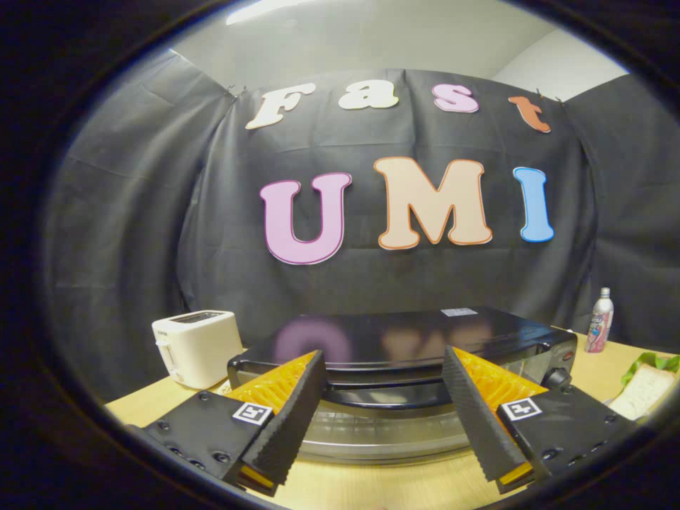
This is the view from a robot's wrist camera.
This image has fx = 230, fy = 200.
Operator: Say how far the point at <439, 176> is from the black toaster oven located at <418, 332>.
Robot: approx. 60.3 centimetres
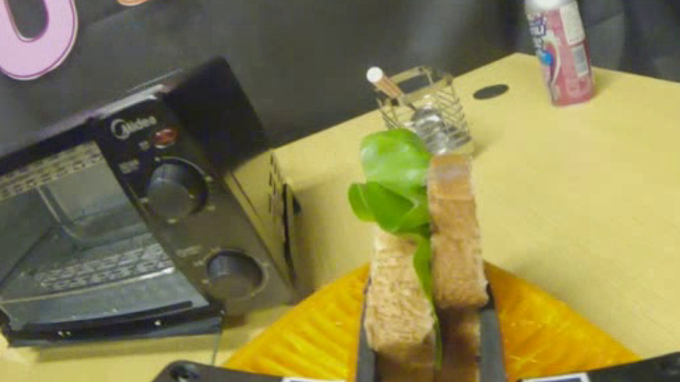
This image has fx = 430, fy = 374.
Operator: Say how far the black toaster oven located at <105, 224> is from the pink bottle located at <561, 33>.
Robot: approx. 59.0 centimetres
